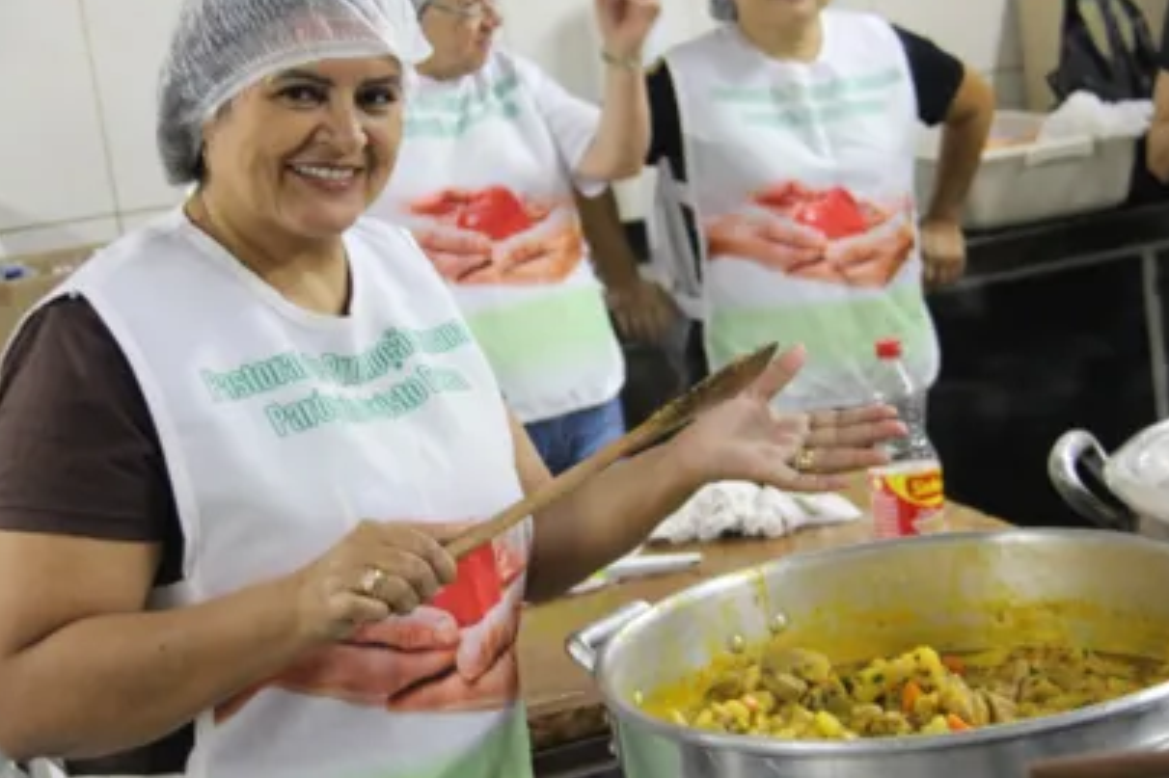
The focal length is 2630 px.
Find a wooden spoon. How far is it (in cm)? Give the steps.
Position in the image: (623, 446)
Edge pixels: (449, 553), (774, 354)
Span in pixels = √((774 - 449)² + (553 - 354)²) = 381 px
True span ≈ 34.6 cm
Distance = focal length · true span / span in pixels = 2630 · 34.6 / 381 = 238.8 cm
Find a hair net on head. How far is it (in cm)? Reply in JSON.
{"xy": [273, 27], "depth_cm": 220.2}
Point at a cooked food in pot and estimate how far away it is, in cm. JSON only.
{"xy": [901, 692], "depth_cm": 233.3}
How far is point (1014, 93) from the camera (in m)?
2.911
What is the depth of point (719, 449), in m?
2.362
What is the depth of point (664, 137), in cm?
264.9
